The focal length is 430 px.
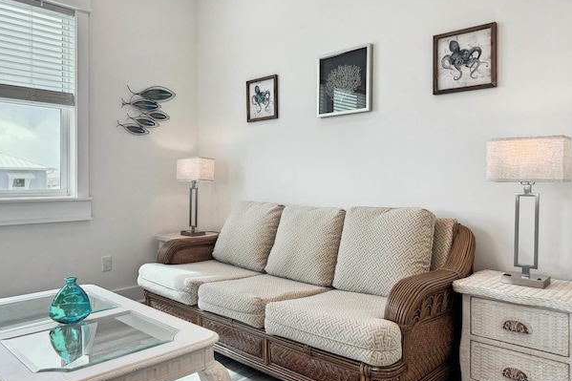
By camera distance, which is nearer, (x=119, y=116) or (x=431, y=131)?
(x=431, y=131)

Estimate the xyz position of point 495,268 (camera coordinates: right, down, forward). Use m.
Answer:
(1.15, 0.43, 2.38)

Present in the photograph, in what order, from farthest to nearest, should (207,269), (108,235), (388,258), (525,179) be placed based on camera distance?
(108,235)
(207,269)
(388,258)
(525,179)

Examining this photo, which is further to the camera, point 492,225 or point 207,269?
point 207,269

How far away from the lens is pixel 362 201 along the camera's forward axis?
9.60 ft

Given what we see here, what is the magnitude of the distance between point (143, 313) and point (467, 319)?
1.51 m

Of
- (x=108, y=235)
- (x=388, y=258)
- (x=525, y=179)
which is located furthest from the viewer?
(x=108, y=235)

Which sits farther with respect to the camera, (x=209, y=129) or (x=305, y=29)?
(x=209, y=129)

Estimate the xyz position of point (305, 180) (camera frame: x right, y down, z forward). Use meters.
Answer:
(0.14, -0.07, 3.27)

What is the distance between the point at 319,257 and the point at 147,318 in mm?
1083

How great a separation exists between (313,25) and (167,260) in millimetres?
2008

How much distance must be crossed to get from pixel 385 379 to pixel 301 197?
1.71 meters

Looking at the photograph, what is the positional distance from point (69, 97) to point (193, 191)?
132 cm

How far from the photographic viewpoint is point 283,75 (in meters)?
3.41

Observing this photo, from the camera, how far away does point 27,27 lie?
312 cm

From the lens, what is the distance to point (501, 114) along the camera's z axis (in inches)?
92.2

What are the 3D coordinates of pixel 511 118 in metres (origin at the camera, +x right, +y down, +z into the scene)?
(1.20, -0.38, 2.31)

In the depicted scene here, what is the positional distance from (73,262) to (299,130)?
79.5 inches

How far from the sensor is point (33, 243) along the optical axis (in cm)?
314

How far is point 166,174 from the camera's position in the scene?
3923mm

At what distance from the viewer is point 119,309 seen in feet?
6.81

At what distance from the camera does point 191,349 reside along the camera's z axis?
5.36 feet

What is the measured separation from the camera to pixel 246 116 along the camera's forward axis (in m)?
3.69
